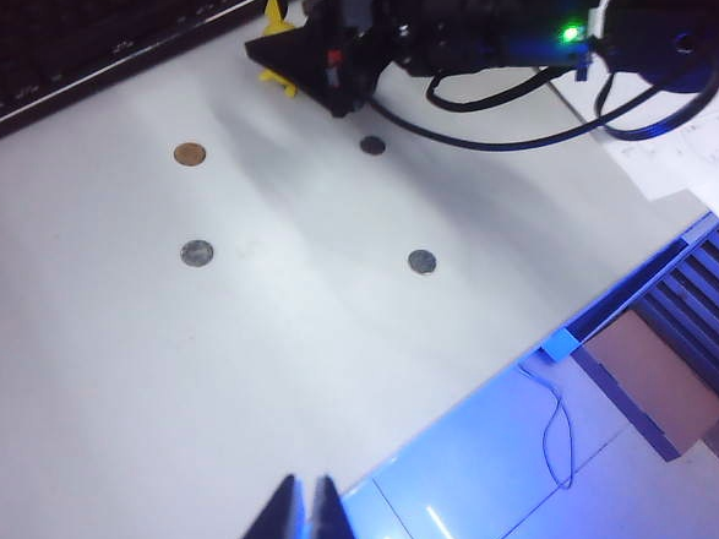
Say the depth of the brassy coin at 190,153.
about 376 mm

Given the point at 336,240 and the point at 406,423, return the one closer to the camera.
the point at 406,423

Going by depth from the camera, is the point at 480,336 the nearer one relative to the point at 717,129? Reply YES or NO.
YES

Say the depth of the point at 428,322.
about 334 mm

How far off is the point at 584,303 from whoever took this picture?
about 357 mm

depth of the point at 3,279
about 311 mm

